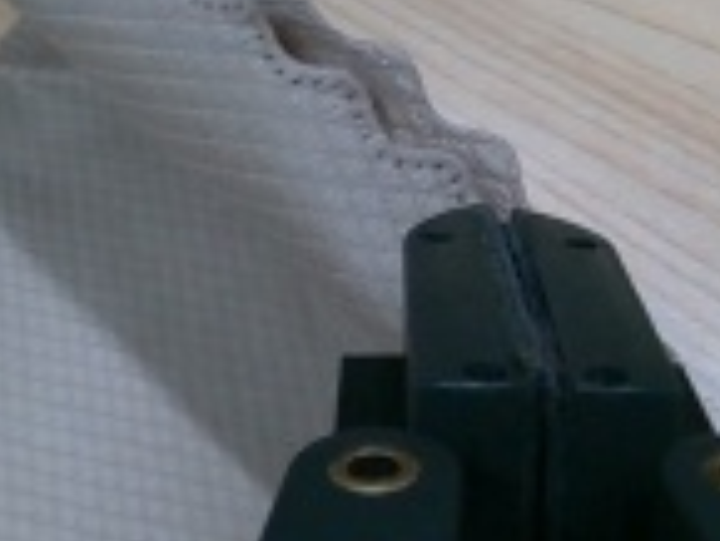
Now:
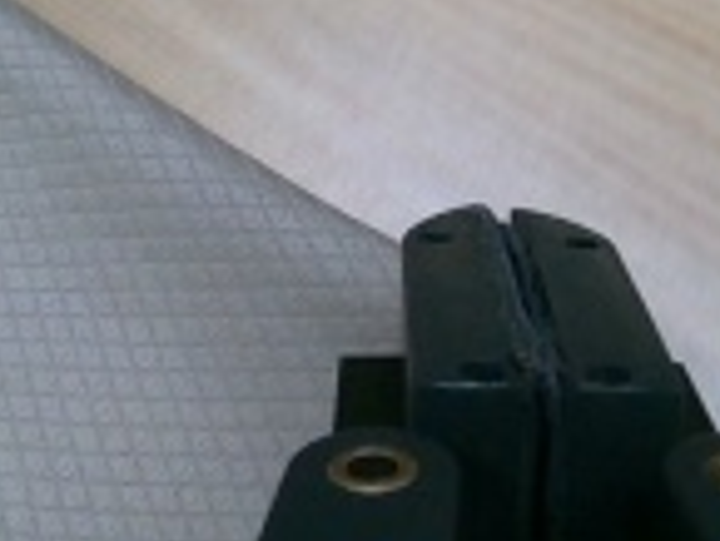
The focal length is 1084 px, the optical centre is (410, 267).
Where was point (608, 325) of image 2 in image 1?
on the gripper
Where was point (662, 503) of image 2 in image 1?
on the gripper
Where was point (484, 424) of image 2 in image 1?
on the gripper
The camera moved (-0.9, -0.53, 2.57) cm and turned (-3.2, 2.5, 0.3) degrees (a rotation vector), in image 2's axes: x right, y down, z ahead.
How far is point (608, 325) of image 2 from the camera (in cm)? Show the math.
In image 1: it moves with the camera, so can't triangulate
Estimated depth ≈ 8.4 cm
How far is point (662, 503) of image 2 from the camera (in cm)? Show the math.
In image 1: it moves with the camera, so can't triangulate
Estimated depth ≈ 7.1 cm
